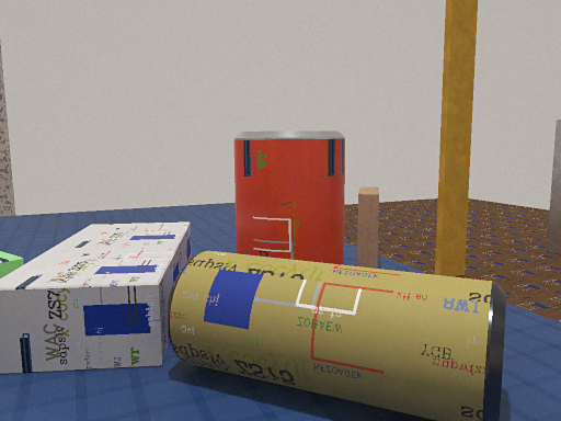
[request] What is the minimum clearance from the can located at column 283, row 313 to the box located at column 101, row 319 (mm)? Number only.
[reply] 9
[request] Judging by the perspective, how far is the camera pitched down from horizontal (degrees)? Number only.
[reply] 8
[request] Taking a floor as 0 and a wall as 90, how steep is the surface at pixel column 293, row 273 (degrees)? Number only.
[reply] 21
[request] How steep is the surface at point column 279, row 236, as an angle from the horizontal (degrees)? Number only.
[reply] 90
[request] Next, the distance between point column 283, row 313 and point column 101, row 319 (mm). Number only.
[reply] 90
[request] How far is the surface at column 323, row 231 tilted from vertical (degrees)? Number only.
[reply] 0
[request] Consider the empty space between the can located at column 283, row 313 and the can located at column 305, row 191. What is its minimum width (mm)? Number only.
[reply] 50
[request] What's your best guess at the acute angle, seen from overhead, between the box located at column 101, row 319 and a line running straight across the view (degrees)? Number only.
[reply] 84
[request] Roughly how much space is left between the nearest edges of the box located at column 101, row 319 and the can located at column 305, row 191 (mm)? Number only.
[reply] 36
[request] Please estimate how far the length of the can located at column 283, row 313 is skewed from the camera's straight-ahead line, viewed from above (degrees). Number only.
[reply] 65
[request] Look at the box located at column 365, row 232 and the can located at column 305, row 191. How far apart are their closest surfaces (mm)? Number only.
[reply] 21
